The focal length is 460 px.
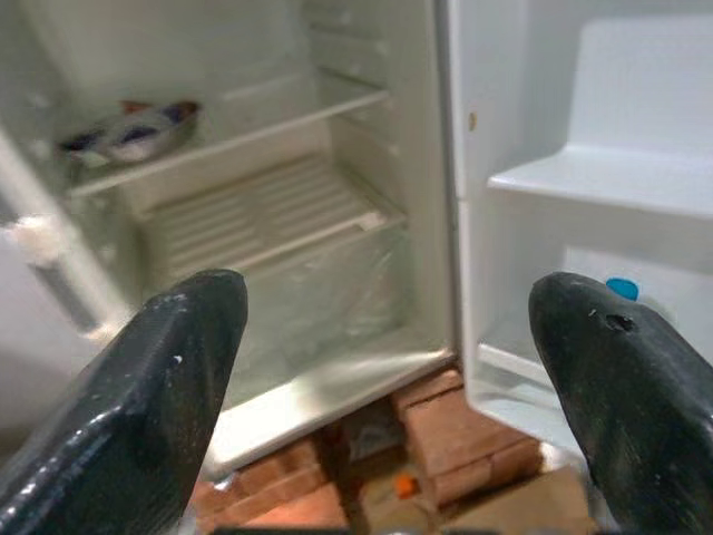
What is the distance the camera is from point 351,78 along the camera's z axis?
0.612m

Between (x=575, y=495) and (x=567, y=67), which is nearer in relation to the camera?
(x=567, y=67)

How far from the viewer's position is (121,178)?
1.572 ft

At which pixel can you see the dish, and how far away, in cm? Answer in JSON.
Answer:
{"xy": [128, 129], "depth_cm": 50.2}

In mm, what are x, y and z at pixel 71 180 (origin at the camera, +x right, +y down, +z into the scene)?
(-302, -91, 472)

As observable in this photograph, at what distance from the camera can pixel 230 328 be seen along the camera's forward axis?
9.2 cm

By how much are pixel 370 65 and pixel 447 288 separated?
0.961ft

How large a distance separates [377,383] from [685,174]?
48.8 cm

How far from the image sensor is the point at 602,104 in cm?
38.2

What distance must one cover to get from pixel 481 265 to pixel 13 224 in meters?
0.426

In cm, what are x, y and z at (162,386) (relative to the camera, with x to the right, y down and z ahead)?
(-2.7, 1.6, 6.1)

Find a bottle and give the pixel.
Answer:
[623,289]

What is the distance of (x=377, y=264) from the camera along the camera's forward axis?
67.9 centimetres

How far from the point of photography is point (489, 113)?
39.1 centimetres

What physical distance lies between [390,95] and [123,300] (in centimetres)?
38.5

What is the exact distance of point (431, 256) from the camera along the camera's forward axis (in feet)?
1.956

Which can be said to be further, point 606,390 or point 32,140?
point 32,140

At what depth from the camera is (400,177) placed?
592mm

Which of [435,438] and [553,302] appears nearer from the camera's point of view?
[553,302]
